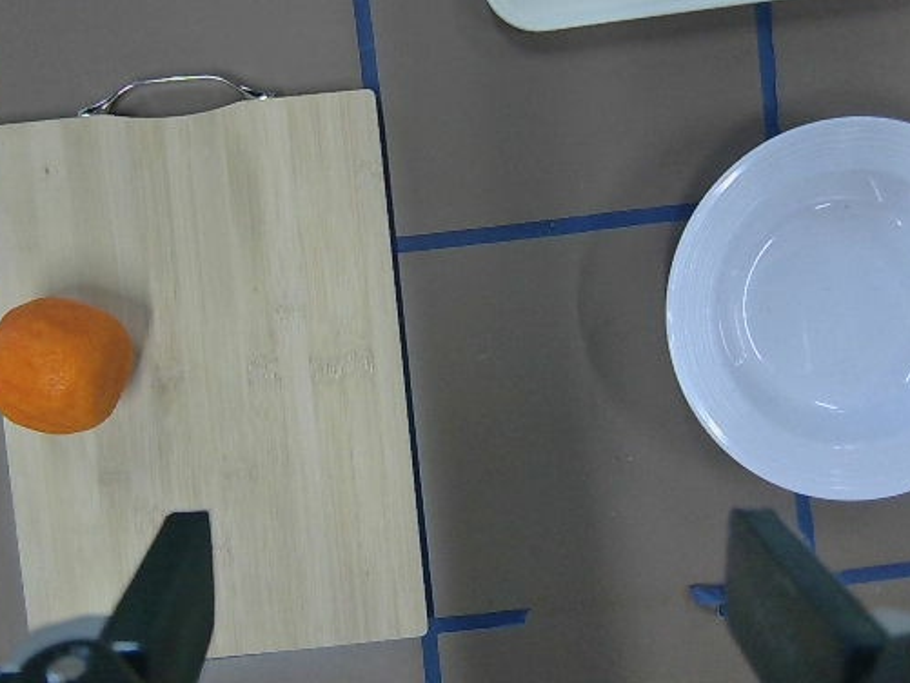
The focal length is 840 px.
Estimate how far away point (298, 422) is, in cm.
50.9
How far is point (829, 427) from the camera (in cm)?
50.1
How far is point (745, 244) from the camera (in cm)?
49.3
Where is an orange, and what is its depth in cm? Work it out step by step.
Location: (59, 355)
Opposite edges: (35, 430), (77, 302)
Span in pixels = sqrt((77 - 35)**2 + (430 - 302)**2) = 135 px
Physical span ~ 7.1 cm
Depth = focal length * physical span / span in pixels = 840 * 7.1 / 135 = 44.2 cm
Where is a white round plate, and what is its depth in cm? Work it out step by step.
Location: (812, 296)
Opposite edges: (813, 124), (813, 494)
Span in pixels = 494 - 124 = 370 px
Physical span ~ 21.4 cm
Depth = focal length * physical span / span in pixels = 840 * 21.4 / 370 = 48.6 cm
